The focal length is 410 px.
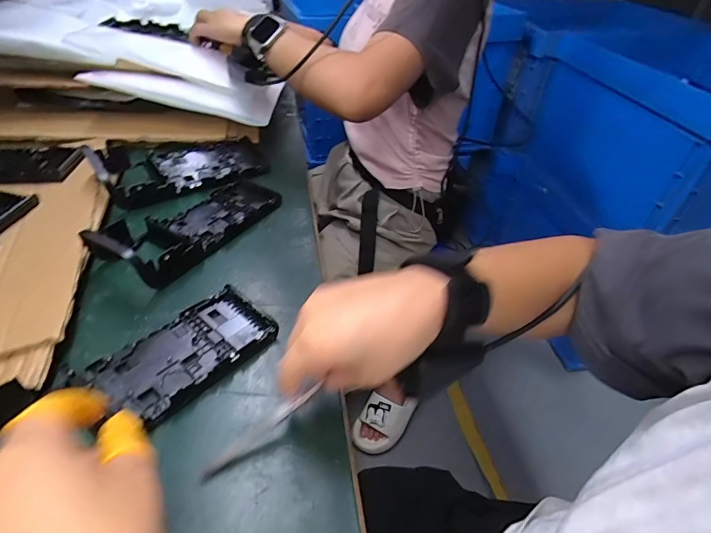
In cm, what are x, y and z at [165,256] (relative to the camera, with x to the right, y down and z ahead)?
(-18.3, -1.0, 39.5)

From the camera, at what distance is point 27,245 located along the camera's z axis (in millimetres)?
402

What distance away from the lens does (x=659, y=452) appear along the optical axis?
8.95 inches

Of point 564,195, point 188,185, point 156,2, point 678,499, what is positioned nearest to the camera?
point 678,499

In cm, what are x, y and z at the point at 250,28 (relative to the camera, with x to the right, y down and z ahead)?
(-13.8, -31.3, 53.8)

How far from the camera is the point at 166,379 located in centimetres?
31.8

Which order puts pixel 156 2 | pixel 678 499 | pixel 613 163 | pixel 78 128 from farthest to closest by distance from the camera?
pixel 613 163 > pixel 156 2 > pixel 78 128 > pixel 678 499

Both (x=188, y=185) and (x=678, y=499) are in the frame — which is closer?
(x=678, y=499)

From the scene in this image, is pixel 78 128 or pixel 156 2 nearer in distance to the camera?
pixel 78 128

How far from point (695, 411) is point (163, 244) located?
18.06 inches

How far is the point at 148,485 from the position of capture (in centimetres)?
17.0

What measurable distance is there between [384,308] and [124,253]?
250 millimetres

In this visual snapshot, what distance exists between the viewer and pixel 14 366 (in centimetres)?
30.7

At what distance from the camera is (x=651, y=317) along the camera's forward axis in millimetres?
250

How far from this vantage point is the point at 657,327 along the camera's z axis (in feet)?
0.806

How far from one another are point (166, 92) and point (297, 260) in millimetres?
332

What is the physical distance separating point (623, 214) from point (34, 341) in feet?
5.088

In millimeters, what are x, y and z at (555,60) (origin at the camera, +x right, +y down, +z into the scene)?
(594, -611, 1214)

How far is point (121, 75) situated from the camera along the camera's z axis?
57.5cm

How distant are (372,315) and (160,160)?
0.440 meters

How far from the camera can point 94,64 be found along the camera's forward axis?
574 mm

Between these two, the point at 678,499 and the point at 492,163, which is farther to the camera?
the point at 492,163

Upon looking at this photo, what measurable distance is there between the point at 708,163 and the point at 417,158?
0.607m
